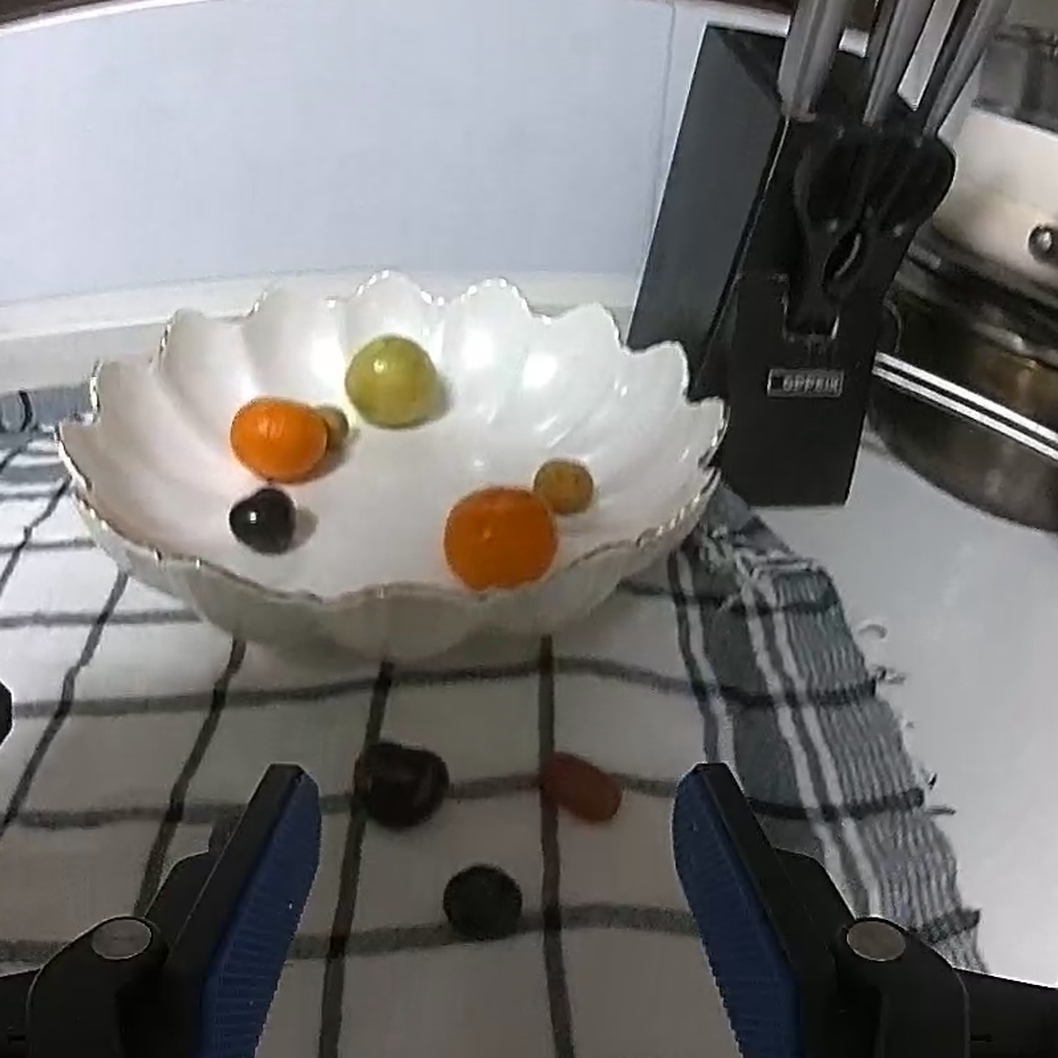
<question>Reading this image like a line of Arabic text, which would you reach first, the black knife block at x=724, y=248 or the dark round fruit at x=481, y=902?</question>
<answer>the black knife block</answer>
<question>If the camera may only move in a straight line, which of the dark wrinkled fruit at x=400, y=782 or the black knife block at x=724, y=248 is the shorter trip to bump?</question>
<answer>the dark wrinkled fruit</answer>
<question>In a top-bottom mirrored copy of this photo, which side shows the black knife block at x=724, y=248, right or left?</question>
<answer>right</answer>
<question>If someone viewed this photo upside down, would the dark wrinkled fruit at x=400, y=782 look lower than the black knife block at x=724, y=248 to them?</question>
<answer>no</answer>
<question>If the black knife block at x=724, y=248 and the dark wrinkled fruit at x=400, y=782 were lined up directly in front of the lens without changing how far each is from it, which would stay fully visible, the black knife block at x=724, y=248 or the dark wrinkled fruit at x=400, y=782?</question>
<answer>the dark wrinkled fruit</answer>
